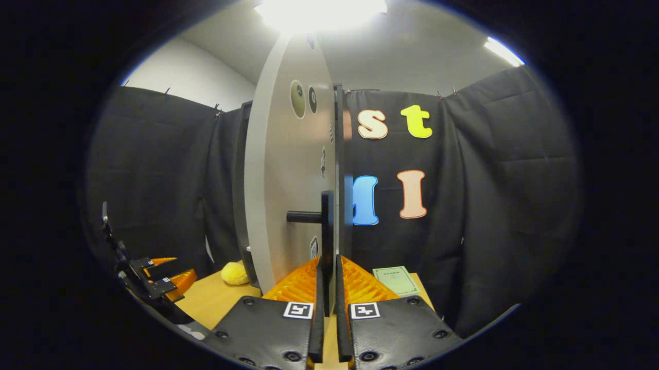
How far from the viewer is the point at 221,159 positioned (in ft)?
2.97

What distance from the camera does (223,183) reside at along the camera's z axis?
898 millimetres

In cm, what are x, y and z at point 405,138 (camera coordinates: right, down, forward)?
(43.8, -33.2, 84.7)

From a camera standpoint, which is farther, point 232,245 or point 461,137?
point 232,245

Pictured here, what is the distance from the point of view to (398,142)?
2.791 ft

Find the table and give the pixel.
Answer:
(216,300)

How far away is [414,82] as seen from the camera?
2.812 feet

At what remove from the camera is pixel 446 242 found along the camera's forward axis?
698mm

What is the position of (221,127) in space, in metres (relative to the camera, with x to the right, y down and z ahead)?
(-0.786, -0.500, 0.920)

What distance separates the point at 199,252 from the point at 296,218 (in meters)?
1.34

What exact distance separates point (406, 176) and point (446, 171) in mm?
243

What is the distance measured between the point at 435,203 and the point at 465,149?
383 millimetres

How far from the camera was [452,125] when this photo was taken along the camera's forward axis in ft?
2.37

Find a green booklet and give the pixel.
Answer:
(397, 280)

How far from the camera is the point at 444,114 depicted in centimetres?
76.8

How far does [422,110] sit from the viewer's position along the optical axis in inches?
32.78

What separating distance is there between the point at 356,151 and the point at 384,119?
0.984 ft

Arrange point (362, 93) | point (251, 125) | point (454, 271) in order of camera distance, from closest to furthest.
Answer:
1. point (251, 125)
2. point (454, 271)
3. point (362, 93)

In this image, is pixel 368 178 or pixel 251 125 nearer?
pixel 251 125
